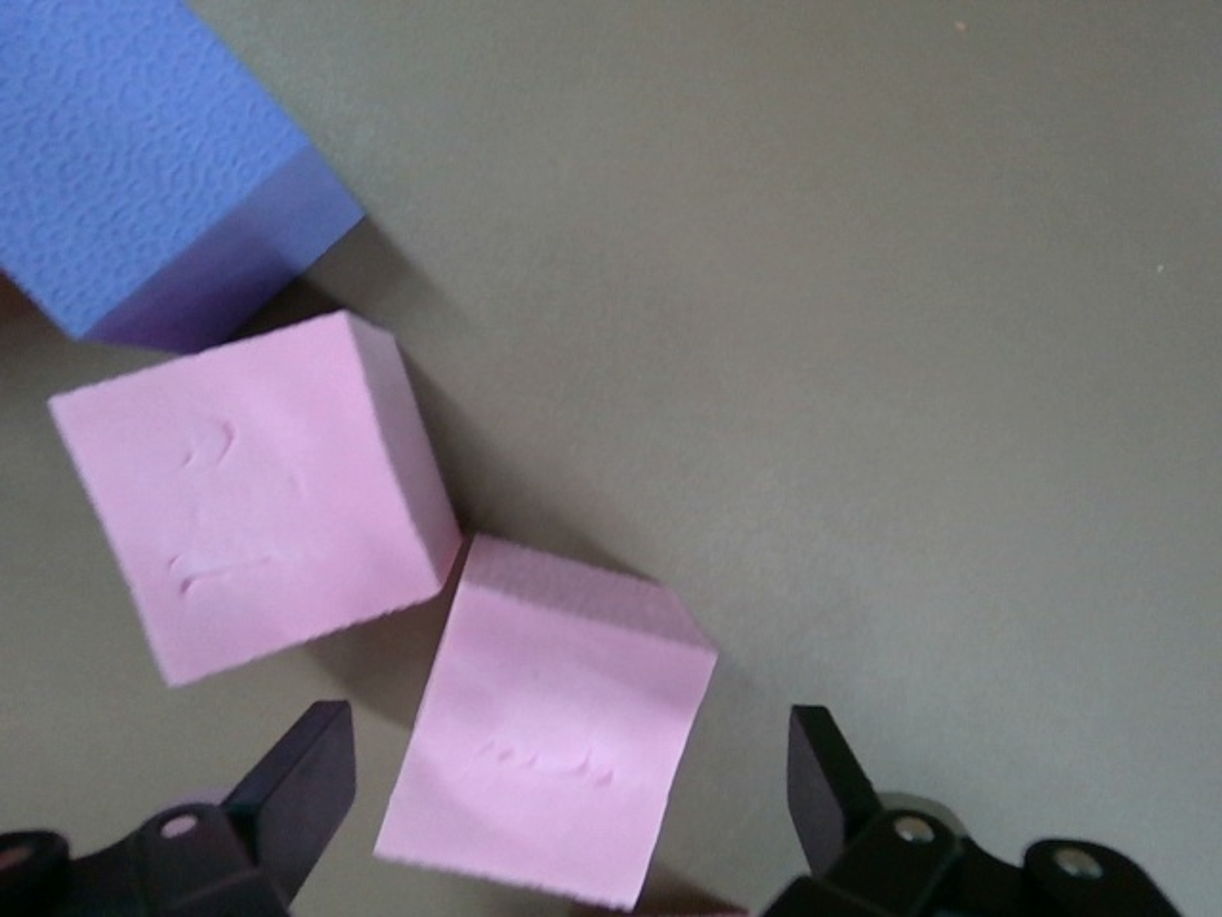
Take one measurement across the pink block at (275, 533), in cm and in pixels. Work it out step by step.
Physical span ≈ 6.1 cm
Edge pixels: (215, 351), (310, 637)
Span in the image = √((310 - 215)² + (637 - 351)²) = 301 px
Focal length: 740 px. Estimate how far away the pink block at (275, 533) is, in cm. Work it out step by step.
Distance from the camera = focal length × physical span / span in the image = 740 × 6.1 / 301 = 15.0 cm
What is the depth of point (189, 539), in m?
0.149
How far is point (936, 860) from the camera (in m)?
0.097
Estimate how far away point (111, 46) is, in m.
0.140
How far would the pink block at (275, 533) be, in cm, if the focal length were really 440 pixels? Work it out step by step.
Distance from the camera = focal length × physical span / span in the image = 440 × 6.1 / 301 = 8.9 cm
